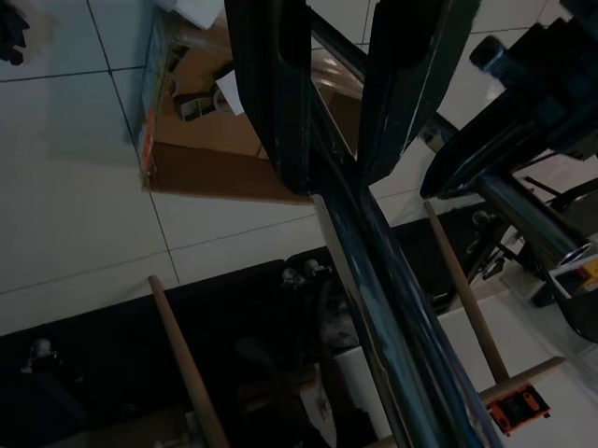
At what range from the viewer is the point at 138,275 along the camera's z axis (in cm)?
100.1

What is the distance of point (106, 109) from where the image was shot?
2.239ft

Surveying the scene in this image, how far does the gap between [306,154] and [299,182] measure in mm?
11

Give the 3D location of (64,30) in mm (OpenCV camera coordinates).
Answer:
(-359, -306, 576)

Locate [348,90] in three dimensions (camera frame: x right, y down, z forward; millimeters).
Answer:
(94, -253, 685)

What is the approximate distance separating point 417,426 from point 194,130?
76.3cm

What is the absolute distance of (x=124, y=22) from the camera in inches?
23.58

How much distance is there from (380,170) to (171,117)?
0.708 m

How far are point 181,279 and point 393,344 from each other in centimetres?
106.6

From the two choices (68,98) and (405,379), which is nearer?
(405,379)

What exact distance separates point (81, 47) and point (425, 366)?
72.1 centimetres

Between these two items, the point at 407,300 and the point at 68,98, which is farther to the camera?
the point at 68,98

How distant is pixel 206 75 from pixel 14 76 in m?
0.301

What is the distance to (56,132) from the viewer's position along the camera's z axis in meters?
0.675

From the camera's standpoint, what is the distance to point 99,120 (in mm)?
690

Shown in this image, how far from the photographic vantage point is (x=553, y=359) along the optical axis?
3.182 feet

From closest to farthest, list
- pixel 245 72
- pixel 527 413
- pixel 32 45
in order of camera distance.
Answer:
pixel 245 72 < pixel 32 45 < pixel 527 413

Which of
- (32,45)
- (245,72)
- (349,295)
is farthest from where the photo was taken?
(32,45)

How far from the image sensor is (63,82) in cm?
62.6

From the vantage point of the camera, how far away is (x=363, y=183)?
0.321 ft

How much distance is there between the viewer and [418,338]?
79mm

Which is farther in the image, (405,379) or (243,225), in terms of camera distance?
(243,225)

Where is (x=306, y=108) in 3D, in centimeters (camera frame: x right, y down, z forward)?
(0.2, -2.4, 7.4)
